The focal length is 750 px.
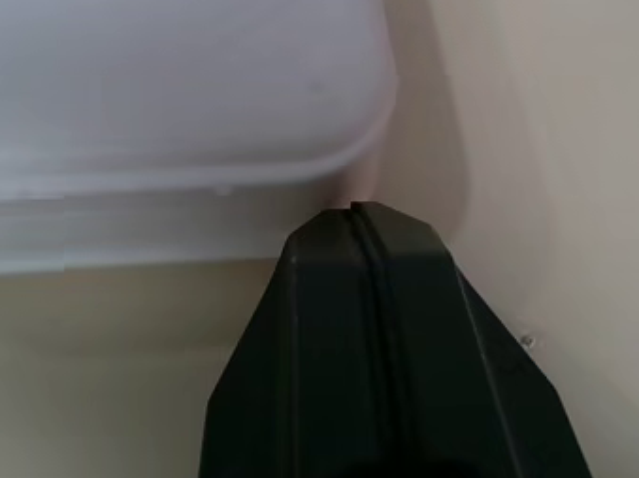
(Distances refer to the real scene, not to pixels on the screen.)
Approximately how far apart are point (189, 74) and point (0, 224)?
2.9cm

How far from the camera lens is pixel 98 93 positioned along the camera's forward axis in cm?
8.2

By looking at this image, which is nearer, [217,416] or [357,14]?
[217,416]

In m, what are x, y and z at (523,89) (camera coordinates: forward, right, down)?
(0.115, 0.032, -0.023)

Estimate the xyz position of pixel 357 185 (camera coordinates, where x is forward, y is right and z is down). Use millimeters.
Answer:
(92, 5, -7)

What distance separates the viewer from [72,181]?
80 mm

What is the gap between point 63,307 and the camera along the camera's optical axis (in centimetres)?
9.6

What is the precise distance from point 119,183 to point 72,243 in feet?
0.050

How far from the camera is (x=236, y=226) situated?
91 millimetres

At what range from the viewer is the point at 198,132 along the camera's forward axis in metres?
0.082

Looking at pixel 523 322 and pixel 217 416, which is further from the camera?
pixel 523 322

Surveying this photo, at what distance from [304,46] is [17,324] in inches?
2.00

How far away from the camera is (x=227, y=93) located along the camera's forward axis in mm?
85

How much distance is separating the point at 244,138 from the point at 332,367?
3.1 cm

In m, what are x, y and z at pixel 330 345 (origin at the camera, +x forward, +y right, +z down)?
(0.064, 0.001, 0.009)

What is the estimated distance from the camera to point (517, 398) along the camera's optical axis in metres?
0.065

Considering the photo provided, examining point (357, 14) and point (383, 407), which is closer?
point (383, 407)

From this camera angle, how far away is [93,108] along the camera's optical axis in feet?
0.268

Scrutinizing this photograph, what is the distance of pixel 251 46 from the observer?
0.287ft

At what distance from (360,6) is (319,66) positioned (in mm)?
12
